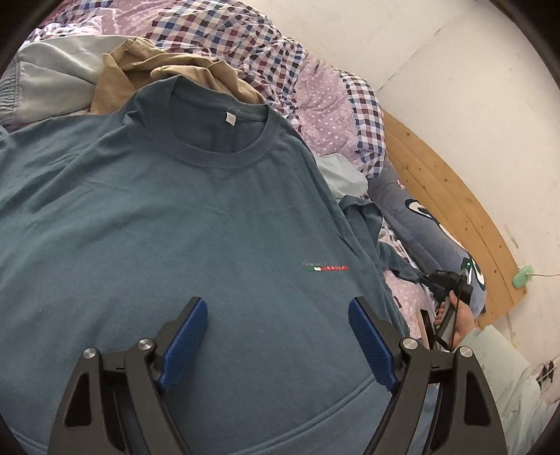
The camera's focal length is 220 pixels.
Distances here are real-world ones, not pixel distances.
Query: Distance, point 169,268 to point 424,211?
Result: About 86.8 cm
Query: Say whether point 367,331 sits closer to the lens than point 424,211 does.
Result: Yes
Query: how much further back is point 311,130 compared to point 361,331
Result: About 52.9 cm
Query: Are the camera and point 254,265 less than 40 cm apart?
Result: Yes
